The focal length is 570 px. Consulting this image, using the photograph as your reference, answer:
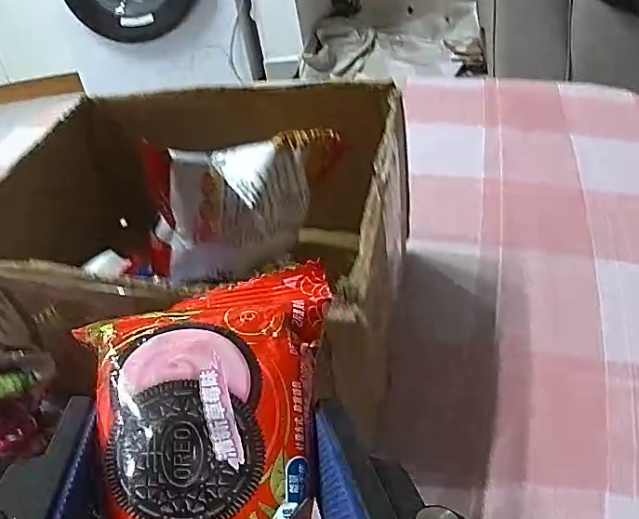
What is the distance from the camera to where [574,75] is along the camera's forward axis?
4.457ft

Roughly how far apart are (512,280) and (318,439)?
0.30 meters

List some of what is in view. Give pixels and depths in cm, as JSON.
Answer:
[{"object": "box", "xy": [381, 208], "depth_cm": 24.6}, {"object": "red Oreo pack", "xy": [209, 431], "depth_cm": 9.9}]

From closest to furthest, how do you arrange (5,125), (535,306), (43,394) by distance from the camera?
1. (43,394)
2. (535,306)
3. (5,125)

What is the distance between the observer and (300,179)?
12.77 inches

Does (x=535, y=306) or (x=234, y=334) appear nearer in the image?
(x=234, y=334)

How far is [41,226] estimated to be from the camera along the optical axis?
1.135ft

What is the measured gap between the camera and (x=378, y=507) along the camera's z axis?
0.273 ft

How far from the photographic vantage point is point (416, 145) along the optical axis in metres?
0.52

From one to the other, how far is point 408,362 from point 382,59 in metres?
1.70

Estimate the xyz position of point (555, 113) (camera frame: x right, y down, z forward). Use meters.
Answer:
(0.249, -0.147, 0.544)

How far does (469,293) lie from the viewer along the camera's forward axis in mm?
369

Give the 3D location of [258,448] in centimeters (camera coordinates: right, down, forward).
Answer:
(-1.0, 3.5, 10.0)

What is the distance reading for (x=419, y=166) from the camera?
0.49 meters

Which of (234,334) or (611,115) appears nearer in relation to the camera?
(234,334)

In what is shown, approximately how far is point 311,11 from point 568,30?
948mm

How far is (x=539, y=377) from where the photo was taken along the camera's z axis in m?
0.31

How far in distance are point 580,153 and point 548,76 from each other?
103.6 cm
